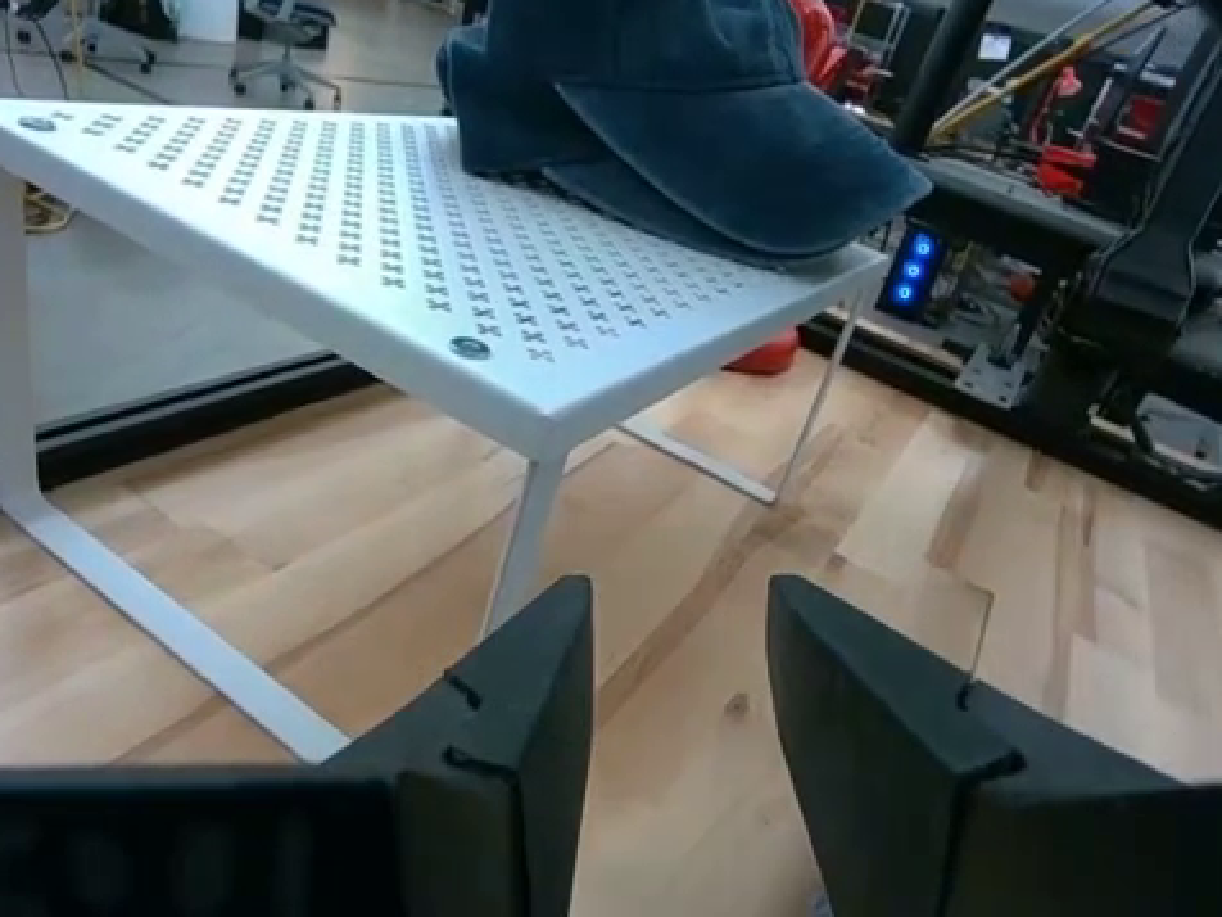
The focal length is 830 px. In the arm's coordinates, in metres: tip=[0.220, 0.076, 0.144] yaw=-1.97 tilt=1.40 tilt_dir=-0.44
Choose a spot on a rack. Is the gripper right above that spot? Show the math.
Rack: pixel (422, 237)
Going straight down, the gripper lands: below the picture
Gap right in the picture ≈ -0.066 m
Gap up in the picture ≈ 0.158 m
Picture right, in the arm's axes = (cos(yaw), sin(yaw)) = (cos(-1.97), sin(-1.97)) = (-0.389, -0.921)
Picture up, in the arm's axes = (-sin(yaw), cos(yaw)) = (0.921, -0.389)
Move = gap right × picture right + gap up × picture up = -0.066 × (-0.389, -0.921) + 0.158 × (0.921, -0.389) = (0.171, -0.001) m
New position = tip + move = (0.220, 0.076) + (0.171, -0.001) = (0.391, 0.075) m
Distance to move = √(0.171² + (-0.001)²) = 0.171 m
Lined up (within 0.02 m)? 0.171 ≥ 0.02, so no
